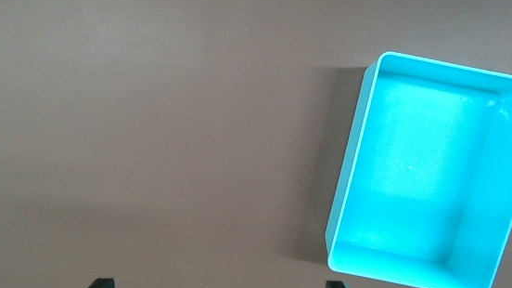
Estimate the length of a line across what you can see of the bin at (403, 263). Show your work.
True size ~ 31.6 cm
Opposite edges: (412, 287), (458, 65)
Apparent size = sqrt((458 - 412)**2 + (287 - 65)**2) = 227 px
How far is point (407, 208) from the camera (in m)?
0.609
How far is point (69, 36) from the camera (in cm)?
60.1
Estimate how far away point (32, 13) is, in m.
0.598
